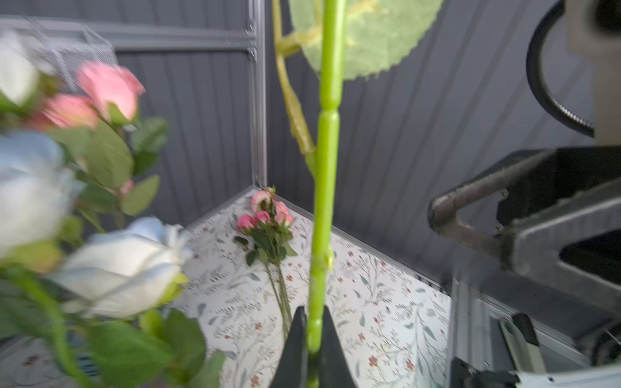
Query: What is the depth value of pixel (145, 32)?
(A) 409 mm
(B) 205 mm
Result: A
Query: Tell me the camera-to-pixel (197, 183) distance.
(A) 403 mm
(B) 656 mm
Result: B
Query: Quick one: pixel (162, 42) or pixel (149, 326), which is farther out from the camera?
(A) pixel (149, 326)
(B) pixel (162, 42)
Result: B
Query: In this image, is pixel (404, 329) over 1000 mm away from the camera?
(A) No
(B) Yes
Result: A
